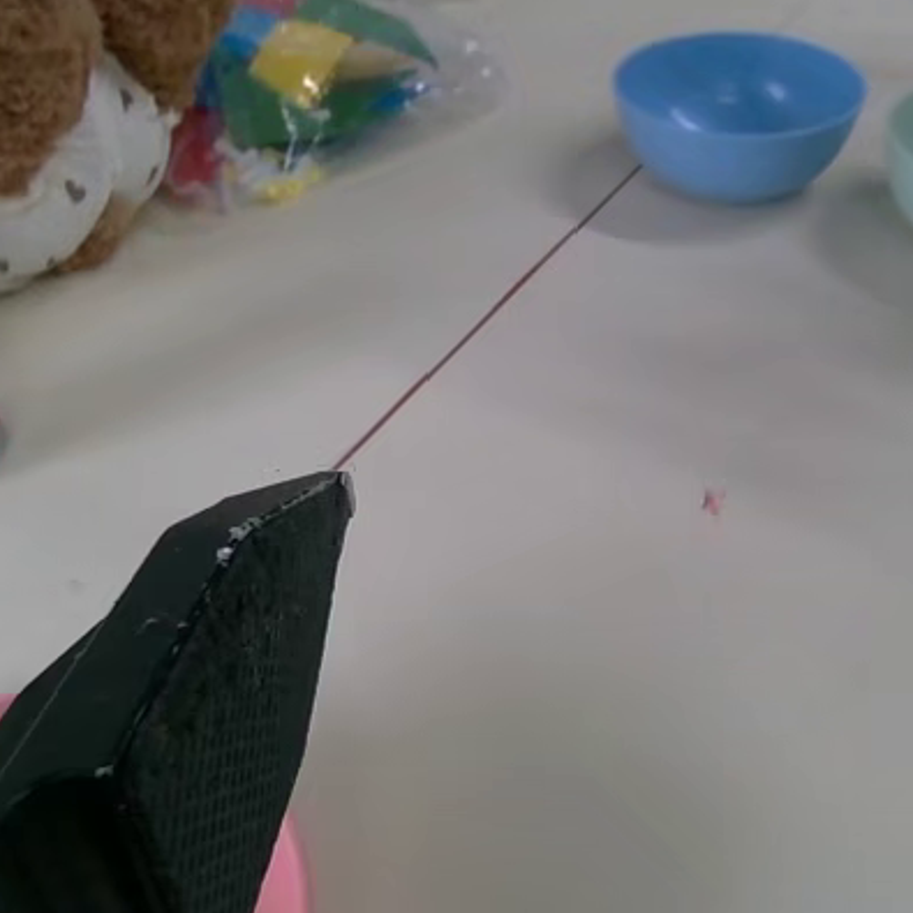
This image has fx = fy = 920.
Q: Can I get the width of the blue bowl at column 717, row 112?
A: 10.6 centimeters, roughly.
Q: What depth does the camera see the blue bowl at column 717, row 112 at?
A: The blue bowl at column 717, row 112 sits about 47.4 centimeters away.
